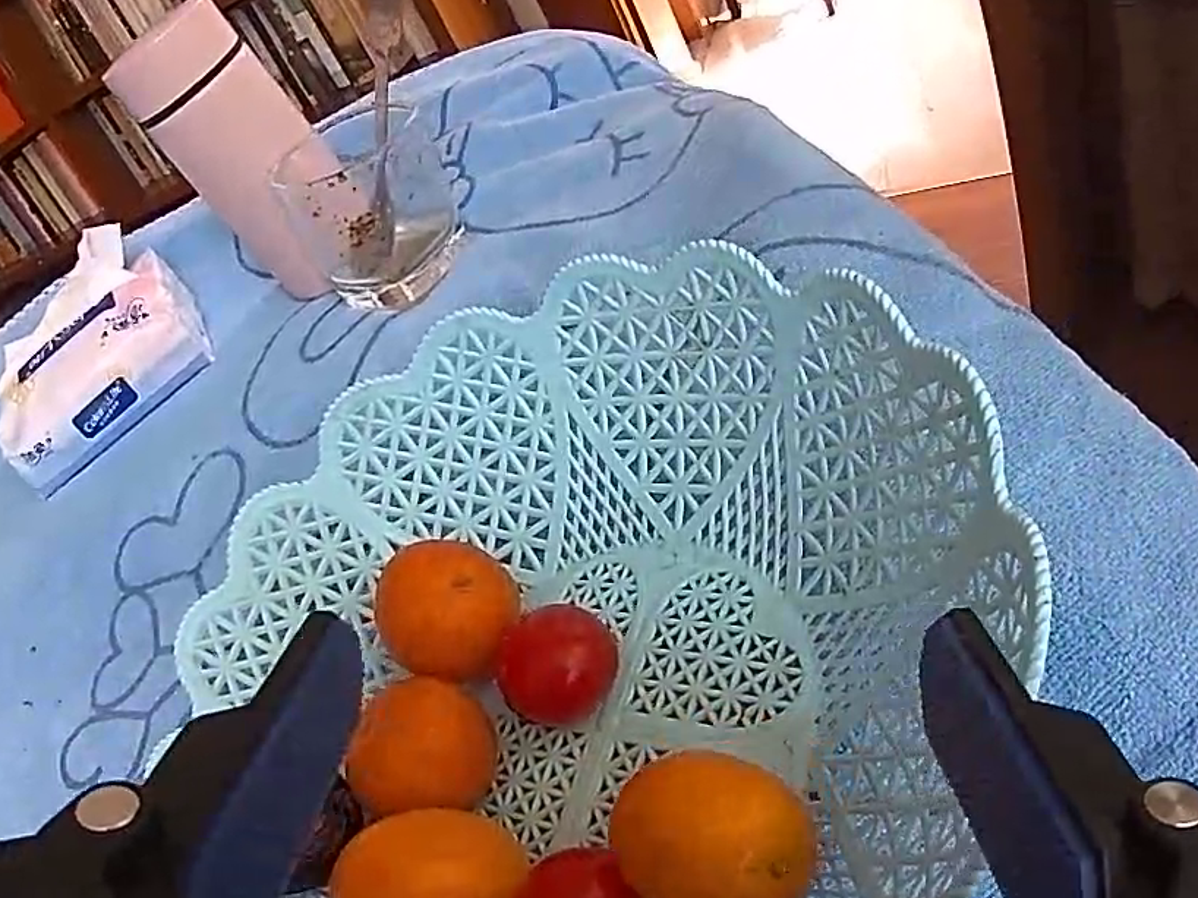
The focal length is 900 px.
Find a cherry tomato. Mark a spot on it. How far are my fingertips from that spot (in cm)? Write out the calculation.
Where the fingertips would meet: at (640, 640), depth: about 12.9 cm
Cherry tomato: at (557, 658), depth: about 20.3 cm
Ahead = object depth - fingertip depth = 20.3 - 12.9 = 7.4 cm
Right of the fingertips: about -1.9 cm
Down from the fingertips: about 2.5 cm
Total distance = sqrt(ahead^2 + right^2 + down^2) = sqrt(7.4^2 + (-1.9)^2 + 2.5^2) = 8.0 cm
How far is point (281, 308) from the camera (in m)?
0.44
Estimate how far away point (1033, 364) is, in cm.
21.0
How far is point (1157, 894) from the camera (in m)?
0.06
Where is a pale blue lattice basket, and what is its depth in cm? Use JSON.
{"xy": [753, 472], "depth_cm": 22.8}
